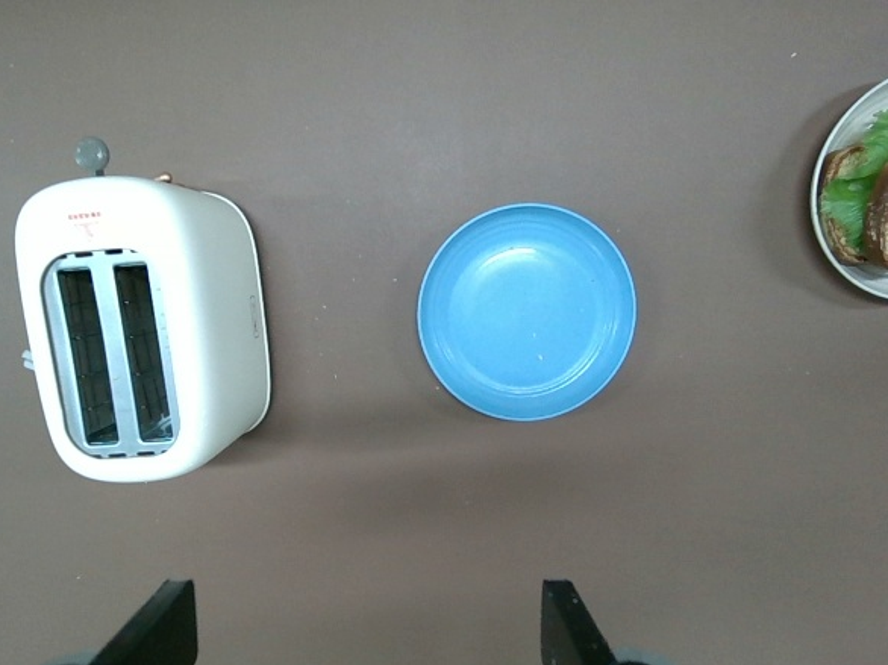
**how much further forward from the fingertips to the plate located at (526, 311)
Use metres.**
approx. 0.39m

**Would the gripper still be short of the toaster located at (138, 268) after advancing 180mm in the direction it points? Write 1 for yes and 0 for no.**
1

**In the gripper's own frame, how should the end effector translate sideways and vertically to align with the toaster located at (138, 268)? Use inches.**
left by 7in and up by 4in

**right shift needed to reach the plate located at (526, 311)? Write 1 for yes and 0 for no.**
1

